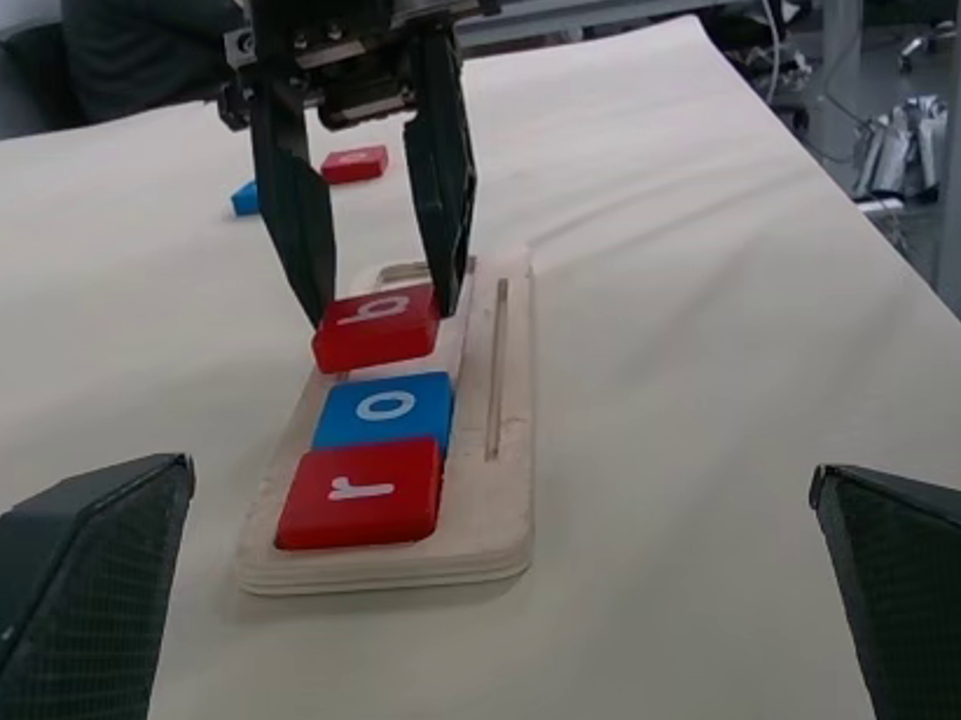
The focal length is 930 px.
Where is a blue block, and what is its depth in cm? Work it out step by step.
Location: (410, 405)
Opposite edges: (323, 411), (452, 411)
Size in pixels = 452 − 323 = 129 px
Physical size ≈ 3.2 cm
Distance from the camera = focal length × physical size / size in pixels = 930 × 3.2 / 129 = 23.1 cm
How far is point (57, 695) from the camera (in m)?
0.067
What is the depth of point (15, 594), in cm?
6.6
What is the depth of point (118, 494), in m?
0.083
